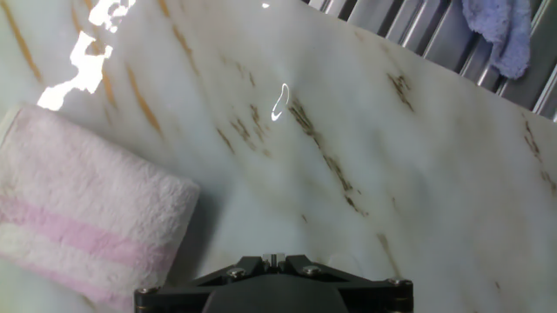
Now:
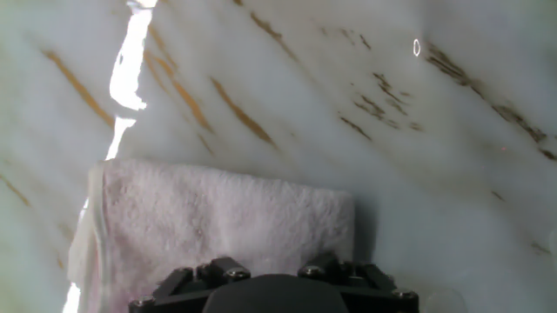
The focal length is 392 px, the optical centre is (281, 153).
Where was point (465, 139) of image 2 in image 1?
[297, 173]
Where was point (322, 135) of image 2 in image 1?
[199, 138]
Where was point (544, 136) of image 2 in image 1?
[351, 188]
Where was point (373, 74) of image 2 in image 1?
[250, 105]
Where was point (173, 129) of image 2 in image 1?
[86, 97]
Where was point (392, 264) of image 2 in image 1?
[218, 245]
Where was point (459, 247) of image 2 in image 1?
[268, 246]
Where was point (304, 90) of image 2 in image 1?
[196, 100]
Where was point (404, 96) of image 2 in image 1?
[265, 129]
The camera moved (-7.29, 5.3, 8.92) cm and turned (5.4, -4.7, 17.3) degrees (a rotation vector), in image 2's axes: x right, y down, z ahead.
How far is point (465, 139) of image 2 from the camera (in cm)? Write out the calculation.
Same point in image 1: (297, 173)
Lens distortion: small
Without the rotation = (297, 173) rotated by (-5.4, 4.7, -17.3) degrees = (340, 199)
Shift in x = 340 − 465 = -125 px
Pixels from centre = 340 − 281 = 59 px
Depth = (focal length × move right − pixels from centre × move ahead) ÷ shift = (392 × (-7.29) − 59 × 8.92) ÷ (-125) = (-2857.68 − 526.28) ÷ (-125) = -3383.96 ÷ (-125) = 27.1 cm
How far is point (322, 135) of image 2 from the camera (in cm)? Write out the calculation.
Same point in image 1: (199, 138)
Lens distortion: small
Without the rotation = (199, 138) rotated by (-5.4, 4.7, -17.3) degrees = (236, 194)
Shift in x = 236 − 322 = -86 px
Pixels from centre = 236 − 281 = -45 px
Depth = (focal length × move right − pixels from centre × move ahead) ÷ shift = (392 × (-7.29) − (-45) × 8.92) ÷ (-86) = (-2857.68 − (-401.4)) ÷ (-86) = -2456.28 ÷ (-86) = 28.6 cm
